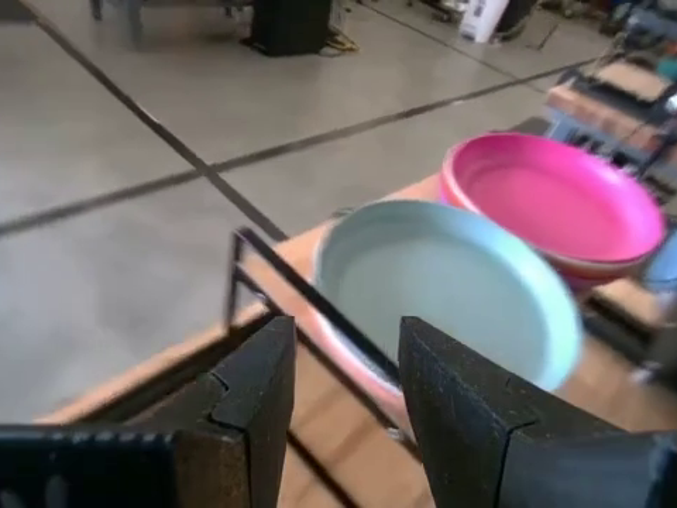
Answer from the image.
Identify whichever of pixel (375, 140) and pixel (75, 186) lies farther from the camera.
A) pixel (75, 186)
B) pixel (375, 140)
B
What's the depth to pixel (645, 299)?
A) 69.6 centimetres
B) 32.9 centimetres
C) 15.6 centimetres
A
So how far away from us is pixel (357, 98) in this picture?
A) 213.2 centimetres
B) 338.0 centimetres
C) 849.5 centimetres
D) 535.8 centimetres
B
please estimate depth for pixel (333, 370)
A) 64.8 centimetres
B) 30.3 centimetres
C) 296.7 centimetres
D) 138.6 centimetres
B
What's the camera's distance to pixel (485, 225)?
A) 37.7 centimetres
B) 18.5 centimetres
A
